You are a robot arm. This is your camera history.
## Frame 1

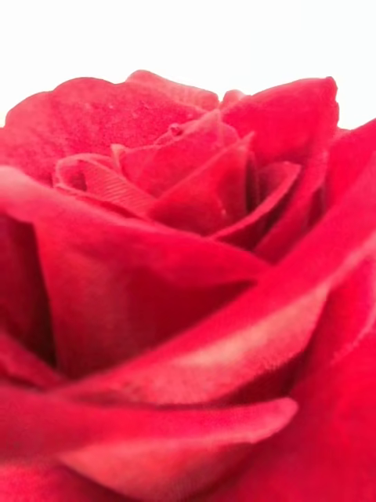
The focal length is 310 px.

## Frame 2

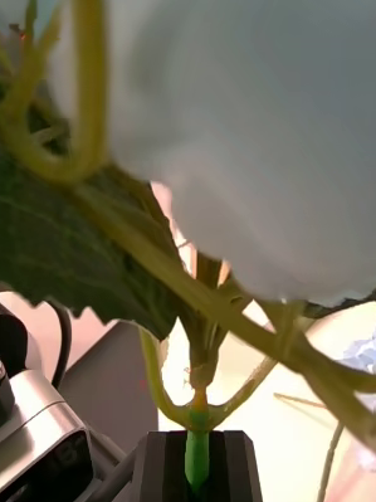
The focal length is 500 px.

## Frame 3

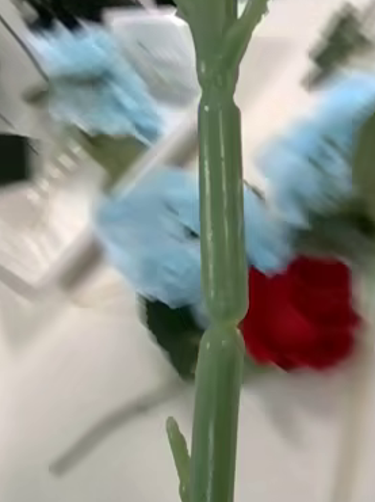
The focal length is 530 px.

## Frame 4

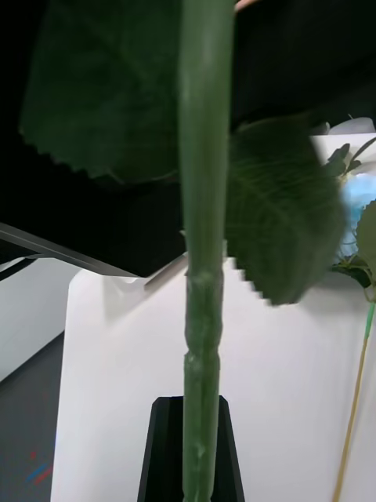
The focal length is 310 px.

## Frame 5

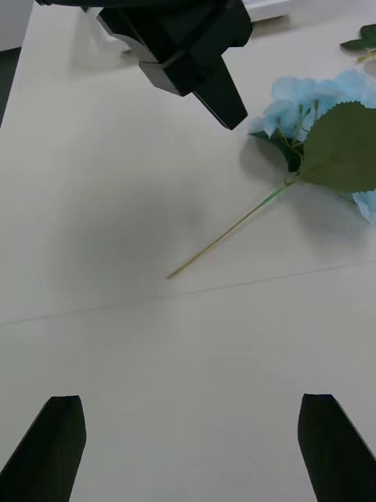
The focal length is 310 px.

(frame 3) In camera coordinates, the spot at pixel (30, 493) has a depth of 46.5 cm.
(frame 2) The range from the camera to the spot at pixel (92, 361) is 296.0 cm.
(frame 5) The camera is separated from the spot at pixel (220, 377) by 28.0 cm.
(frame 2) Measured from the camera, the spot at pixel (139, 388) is 237.4 cm away.
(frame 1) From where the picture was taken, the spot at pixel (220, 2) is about 22.2 cm away.
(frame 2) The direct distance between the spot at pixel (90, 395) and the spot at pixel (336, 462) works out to 244.8 cm.
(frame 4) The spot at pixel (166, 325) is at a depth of 48.6 cm.
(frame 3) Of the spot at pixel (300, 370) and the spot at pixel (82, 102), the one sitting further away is the spot at pixel (82, 102).
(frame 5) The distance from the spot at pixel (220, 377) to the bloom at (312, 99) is 28.9 cm.
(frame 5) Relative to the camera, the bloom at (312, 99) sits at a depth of 31.2 cm.
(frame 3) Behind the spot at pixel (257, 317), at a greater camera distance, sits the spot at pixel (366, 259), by 5.9 cm.
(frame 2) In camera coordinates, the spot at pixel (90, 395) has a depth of 271.8 cm.
